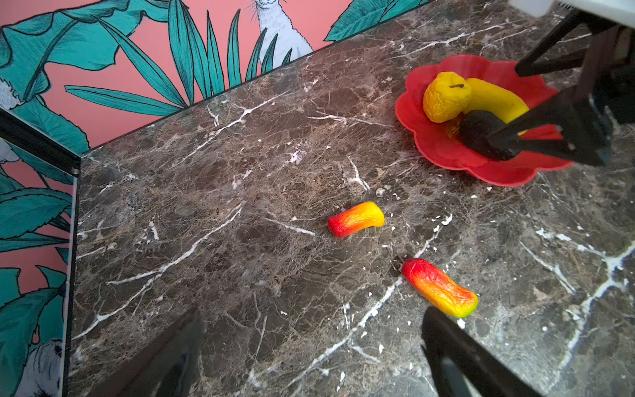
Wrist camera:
[request] Suppose the straight red-and-yellow fruit at (440, 286) gets flicked horizontally so it crosses the whole picture before leaving. Does it go right or left?
[reply] left
[request] If you had to point to where the straight red-and-yellow fruit at (440, 286) is, would you point right or left of centre?
[reply] right
